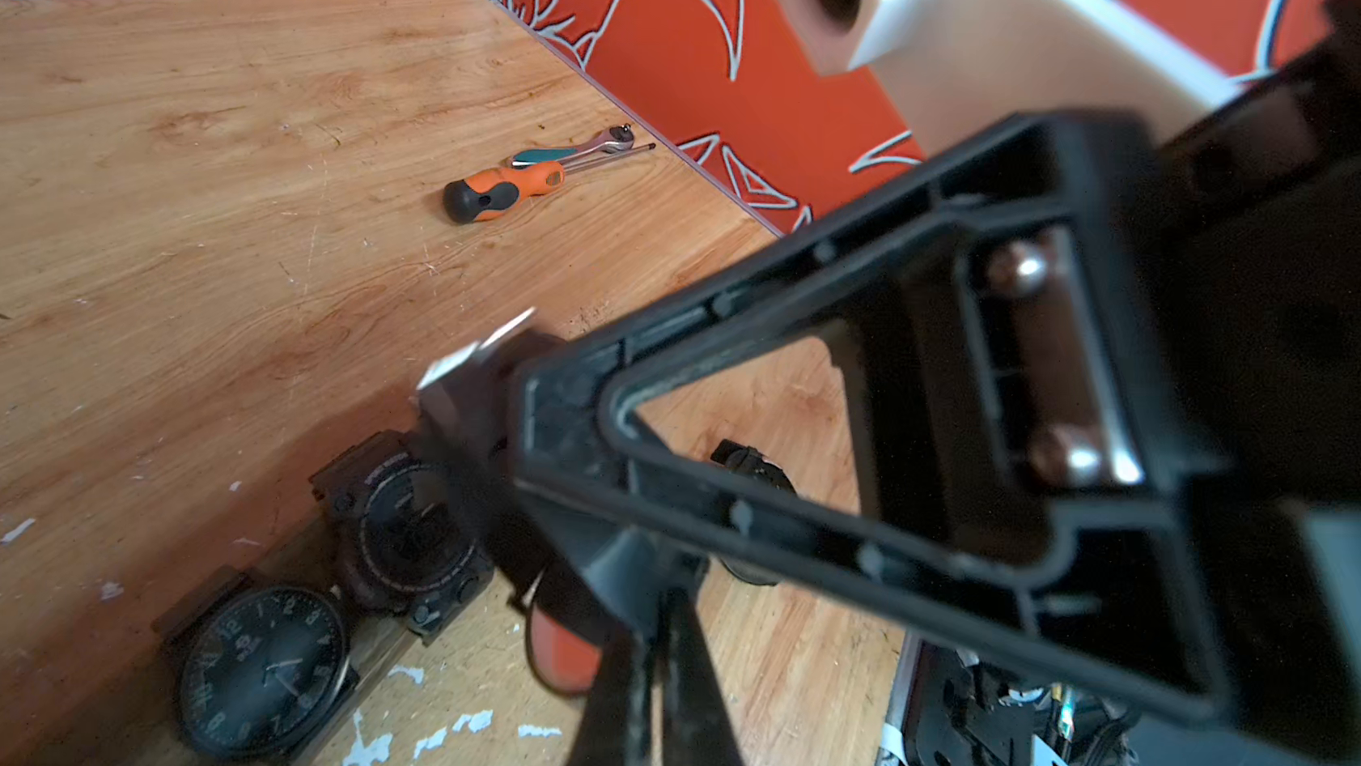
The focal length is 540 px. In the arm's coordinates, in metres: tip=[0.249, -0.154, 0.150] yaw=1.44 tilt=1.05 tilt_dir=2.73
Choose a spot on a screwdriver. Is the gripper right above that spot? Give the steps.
Screwdriver: at (477, 197)
Going straight down, the gripper lands at: (491, 628)
Offset right in the image ≈ -0.034 m
Offset up in the image ≈ 0.179 m
Image right, in the arm's axes = (cos(yaw), sin(yaw)) = (cos(1.44), sin(1.44)) = (0.130, 0.991)
Image up, in the arm's axes = (-sin(yaw), cos(yaw)) = (-0.991, 0.130)
Move = offset right * image right + offset up * image up = -0.034 * (0.130, 0.991) + 0.179 * (-0.991, 0.130) = (-0.182, -0.010) m
Goal = tip + move = (0.249, -0.154) + (-0.182, -0.010) = (0.067, -0.164) m
Distance to move = sqrt((-0.182)^2 + (-0.010)^2) = 0.182 m
Lined up (within 0.02 m)? 0.182 >= 0.02, so no
